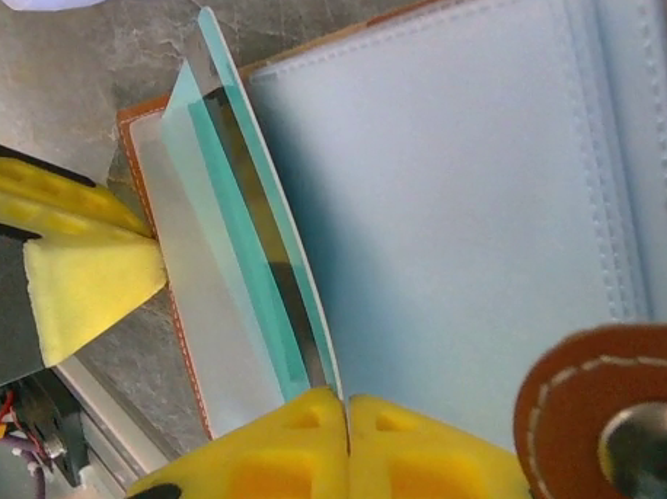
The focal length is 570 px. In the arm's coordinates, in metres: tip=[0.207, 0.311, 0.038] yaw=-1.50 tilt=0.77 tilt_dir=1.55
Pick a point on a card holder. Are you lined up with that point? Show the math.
Card holder: at (465, 185)
Where the gripper would land if it went straight down: (389, 397)
Offset right in the image ≈ 0.012 m
Offset up in the image ≈ 0.043 m
Image right, in the arm's axes = (cos(yaw), sin(yaw)) = (cos(-1.50), sin(-1.50)) = (0.071, -0.997)
Image up, in the arm's axes = (-sin(yaw), cos(yaw)) = (0.997, 0.071)
Move = offset right · image right + offset up · image up = 0.012 · (0.071, -0.997) + 0.043 · (0.997, 0.071) = (0.044, -0.009) m
Goal = tip + move = (0.207, 0.311) + (0.044, -0.009) = (0.251, 0.302) m
Distance to move = √(0.044² + (-0.009)²) = 0.045 m
Lined up (within 0.02 m)? 0.045 ≥ 0.02, so no
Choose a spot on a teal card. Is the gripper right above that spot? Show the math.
Teal card: at (251, 258)
Where the gripper would land if it went straight down: (389, 397)
Offset right in the image ≈ -0.028 m
Offset up in the image ≈ 0.021 m
Image right, in the arm's axes = (cos(yaw), sin(yaw)) = (cos(-1.50), sin(-1.50)) = (0.071, -0.997)
Image up, in the arm's axes = (-sin(yaw), cos(yaw)) = (0.997, 0.071)
Move = offset right · image right + offset up · image up = -0.028 · (0.071, -0.997) + 0.021 · (0.997, 0.071) = (0.019, 0.029) m
Goal = tip + move = (0.207, 0.311) + (0.019, 0.029) = (0.226, 0.340) m
Distance to move = √(0.019² + 0.029²) = 0.035 m
Lined up (within 0.02 m)? 0.035 ≥ 0.02, so no
